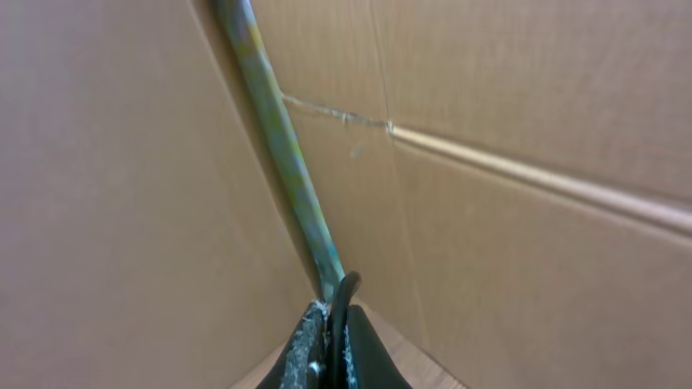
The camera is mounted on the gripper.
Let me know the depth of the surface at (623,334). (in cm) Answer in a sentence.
The distance between the lens and the surface at (623,334) is 26.0 centimetres.

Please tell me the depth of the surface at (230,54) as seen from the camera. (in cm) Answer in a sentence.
Seen from the camera, the surface at (230,54) lies at a depth of 44.0 centimetres.

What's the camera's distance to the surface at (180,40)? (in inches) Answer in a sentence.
The surface at (180,40) has a depth from the camera of 15.7 inches.

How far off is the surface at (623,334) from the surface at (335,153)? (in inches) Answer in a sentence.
The direct distance between the surface at (335,153) and the surface at (623,334) works out to 13.1 inches.

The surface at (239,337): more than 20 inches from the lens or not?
Yes.

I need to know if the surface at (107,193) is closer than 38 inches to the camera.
Yes.

